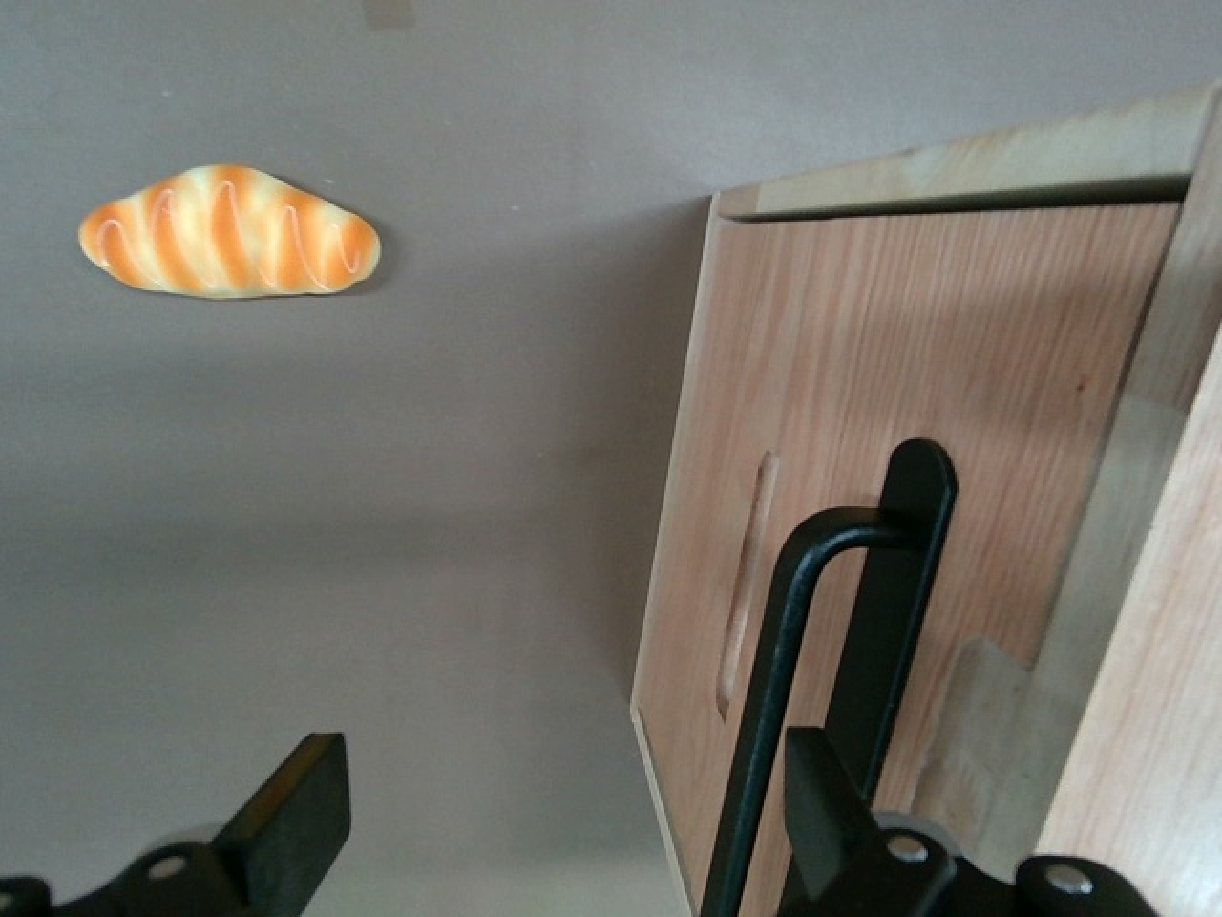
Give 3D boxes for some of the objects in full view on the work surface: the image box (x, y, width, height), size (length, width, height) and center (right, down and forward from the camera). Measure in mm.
1. bread loaf: [78, 164, 302, 136], [133, 60, 38], [-187, -114, 372] mm

